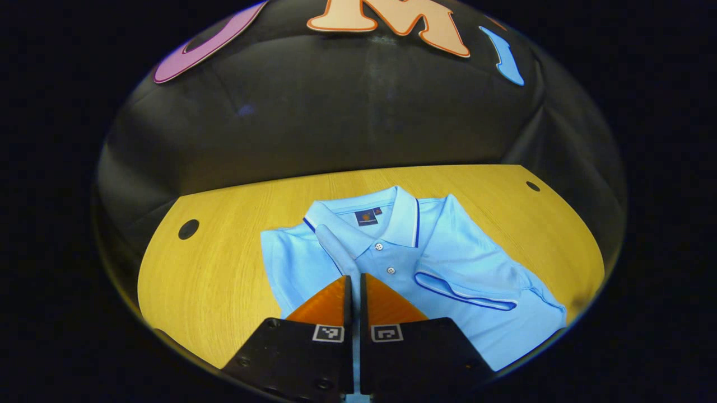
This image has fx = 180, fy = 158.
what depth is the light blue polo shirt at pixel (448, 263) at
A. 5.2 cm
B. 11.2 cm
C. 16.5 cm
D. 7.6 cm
C.
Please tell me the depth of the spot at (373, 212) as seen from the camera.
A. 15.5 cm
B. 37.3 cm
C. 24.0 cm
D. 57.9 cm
C.
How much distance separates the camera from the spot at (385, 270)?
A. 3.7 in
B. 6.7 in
B.
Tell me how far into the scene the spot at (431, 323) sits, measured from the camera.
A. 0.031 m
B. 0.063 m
B.
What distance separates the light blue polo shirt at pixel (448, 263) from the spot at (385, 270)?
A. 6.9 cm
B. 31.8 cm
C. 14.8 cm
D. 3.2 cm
A.
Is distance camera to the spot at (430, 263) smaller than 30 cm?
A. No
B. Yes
B.
